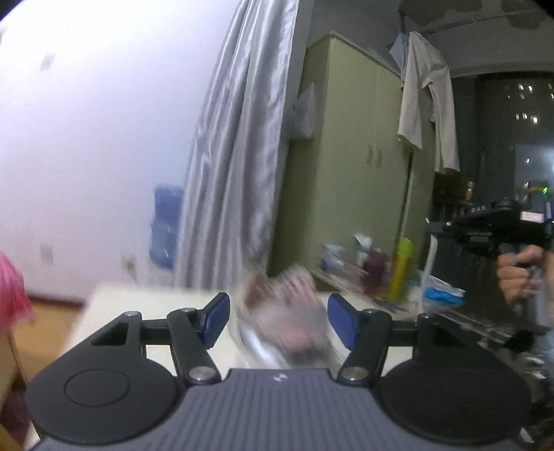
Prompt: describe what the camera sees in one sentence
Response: A black gripper points over a pale table with a blurry clear bag-like item on it, with a grey curtain and a green cupboard behind and part of another robot arm at the right.

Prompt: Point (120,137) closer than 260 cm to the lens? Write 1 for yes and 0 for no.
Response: 1

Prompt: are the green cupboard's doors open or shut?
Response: shut

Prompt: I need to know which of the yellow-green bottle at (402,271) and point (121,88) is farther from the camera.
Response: Point (121,88).

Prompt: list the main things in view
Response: gripper fingers, table, clear bag-like item, curtain, cupboard, hanging cloth, blue container, robot arm

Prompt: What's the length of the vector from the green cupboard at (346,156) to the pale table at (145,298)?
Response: 112.5 cm.

